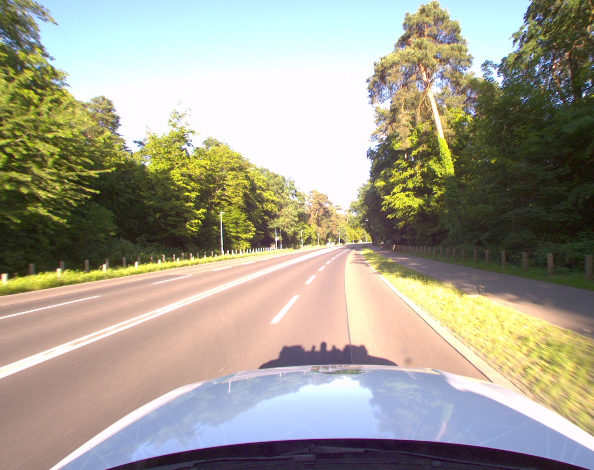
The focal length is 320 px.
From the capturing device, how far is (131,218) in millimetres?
32397

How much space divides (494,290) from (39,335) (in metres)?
10.1

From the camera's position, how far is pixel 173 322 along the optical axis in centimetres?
649

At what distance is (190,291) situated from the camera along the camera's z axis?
10.6 m

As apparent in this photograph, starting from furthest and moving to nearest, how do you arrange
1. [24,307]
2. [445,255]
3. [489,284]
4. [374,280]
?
[445,255] → [374,280] → [489,284] → [24,307]

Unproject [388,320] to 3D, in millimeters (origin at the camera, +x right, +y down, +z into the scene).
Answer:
(1795, 1618, 6020)

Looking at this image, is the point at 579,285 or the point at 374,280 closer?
the point at 579,285

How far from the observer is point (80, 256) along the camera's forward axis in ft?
72.0

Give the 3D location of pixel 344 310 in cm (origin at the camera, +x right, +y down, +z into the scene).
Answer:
(108, 164, 703)

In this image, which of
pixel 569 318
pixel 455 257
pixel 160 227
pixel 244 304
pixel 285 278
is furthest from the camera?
pixel 160 227

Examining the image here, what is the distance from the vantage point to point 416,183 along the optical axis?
1346 inches

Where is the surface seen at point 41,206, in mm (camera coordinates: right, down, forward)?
(-12339, -1372, 17346)

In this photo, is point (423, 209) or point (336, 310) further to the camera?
point (423, 209)

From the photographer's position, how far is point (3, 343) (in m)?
5.54

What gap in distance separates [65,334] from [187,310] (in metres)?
2.27

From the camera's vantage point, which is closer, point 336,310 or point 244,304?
point 336,310

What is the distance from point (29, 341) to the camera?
5.59m

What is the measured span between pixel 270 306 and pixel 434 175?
3148cm

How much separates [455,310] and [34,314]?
29.6 ft

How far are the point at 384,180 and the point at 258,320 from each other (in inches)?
1281

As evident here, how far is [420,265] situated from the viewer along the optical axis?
18139 mm

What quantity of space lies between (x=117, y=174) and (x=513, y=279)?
3495 centimetres

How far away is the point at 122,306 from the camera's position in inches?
324
